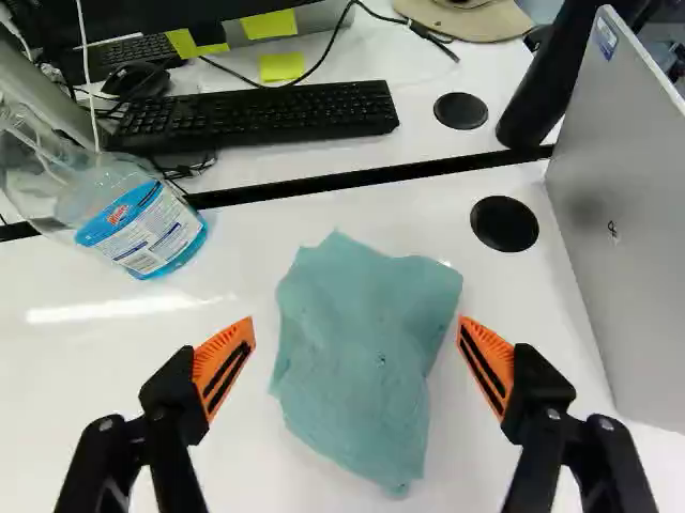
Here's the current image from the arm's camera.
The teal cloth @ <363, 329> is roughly 153 mm across.
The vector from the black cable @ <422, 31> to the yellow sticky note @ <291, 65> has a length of 271 mm.
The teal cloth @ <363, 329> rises 53 mm from the table.
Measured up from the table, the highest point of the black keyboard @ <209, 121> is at 38 mm.
